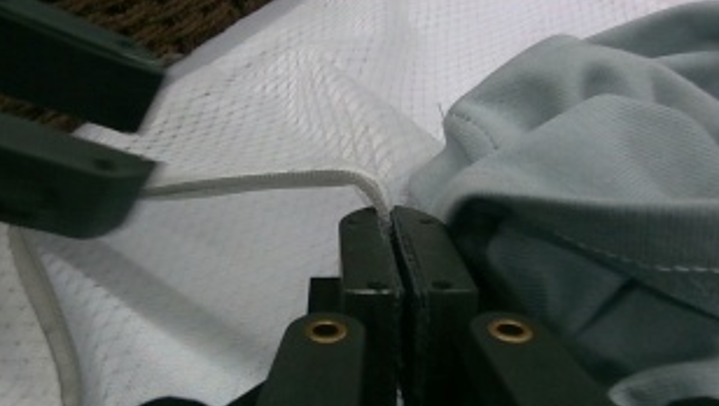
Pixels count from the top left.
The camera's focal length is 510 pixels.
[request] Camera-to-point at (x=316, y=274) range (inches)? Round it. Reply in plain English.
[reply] 7 in.
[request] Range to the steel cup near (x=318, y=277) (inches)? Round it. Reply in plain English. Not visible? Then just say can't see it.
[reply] can't see it
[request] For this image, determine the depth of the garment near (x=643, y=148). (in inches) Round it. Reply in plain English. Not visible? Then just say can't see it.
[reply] The camera is 4 in from the garment near (x=643, y=148).
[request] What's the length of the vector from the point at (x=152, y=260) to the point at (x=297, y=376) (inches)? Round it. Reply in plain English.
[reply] Roughly 5 in in a straight line.
